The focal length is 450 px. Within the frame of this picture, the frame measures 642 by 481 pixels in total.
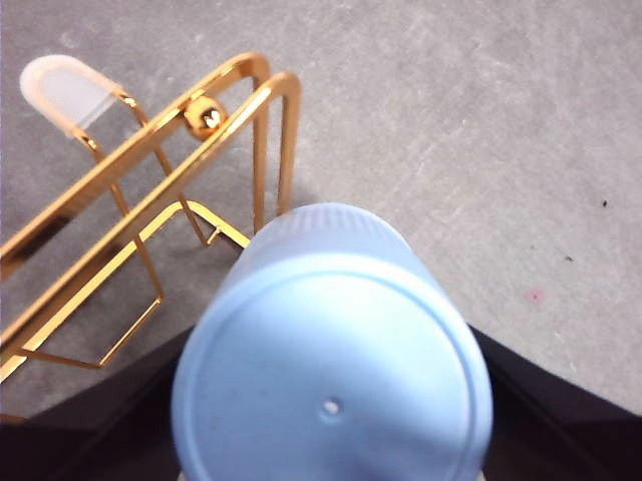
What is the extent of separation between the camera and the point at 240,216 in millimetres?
281

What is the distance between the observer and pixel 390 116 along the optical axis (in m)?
0.32

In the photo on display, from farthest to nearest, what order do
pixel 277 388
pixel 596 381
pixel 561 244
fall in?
pixel 561 244, pixel 596 381, pixel 277 388

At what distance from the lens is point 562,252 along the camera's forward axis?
29.6cm

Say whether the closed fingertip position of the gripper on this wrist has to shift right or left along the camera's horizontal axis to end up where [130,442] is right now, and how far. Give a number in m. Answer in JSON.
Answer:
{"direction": "left", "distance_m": 0.037}

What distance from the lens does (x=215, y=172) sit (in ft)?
0.95

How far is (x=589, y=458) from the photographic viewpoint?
0.07 m

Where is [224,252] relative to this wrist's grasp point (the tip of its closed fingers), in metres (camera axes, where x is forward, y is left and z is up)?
(0.139, 0.062, 0.020)

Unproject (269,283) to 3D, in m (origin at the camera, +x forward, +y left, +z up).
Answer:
(0.084, 0.011, -0.008)

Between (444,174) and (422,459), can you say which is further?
(444,174)

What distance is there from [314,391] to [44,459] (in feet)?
0.14

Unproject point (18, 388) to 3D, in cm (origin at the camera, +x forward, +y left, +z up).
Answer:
(23.4, 15.9, -7.6)

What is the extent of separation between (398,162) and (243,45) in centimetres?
14.1

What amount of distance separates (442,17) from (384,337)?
13.55 inches

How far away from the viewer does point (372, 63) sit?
334 millimetres

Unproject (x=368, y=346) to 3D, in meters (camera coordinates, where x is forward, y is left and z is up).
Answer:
(0.084, -0.007, -0.019)

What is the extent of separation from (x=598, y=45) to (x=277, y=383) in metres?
0.40

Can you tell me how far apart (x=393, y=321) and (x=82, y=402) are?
0.196 ft

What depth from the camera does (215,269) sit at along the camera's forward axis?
0.27m

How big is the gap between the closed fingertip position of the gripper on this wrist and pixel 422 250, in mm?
166

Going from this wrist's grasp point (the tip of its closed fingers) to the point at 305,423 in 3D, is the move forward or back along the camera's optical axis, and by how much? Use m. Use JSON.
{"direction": "back", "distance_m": 0.048}

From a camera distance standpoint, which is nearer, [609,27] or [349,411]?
[349,411]

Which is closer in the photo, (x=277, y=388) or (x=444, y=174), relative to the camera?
(x=277, y=388)

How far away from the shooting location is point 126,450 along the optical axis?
0.09 meters

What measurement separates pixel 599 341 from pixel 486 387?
0.24m

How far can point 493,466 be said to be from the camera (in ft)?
0.33

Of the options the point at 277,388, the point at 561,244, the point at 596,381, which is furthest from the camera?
the point at 561,244
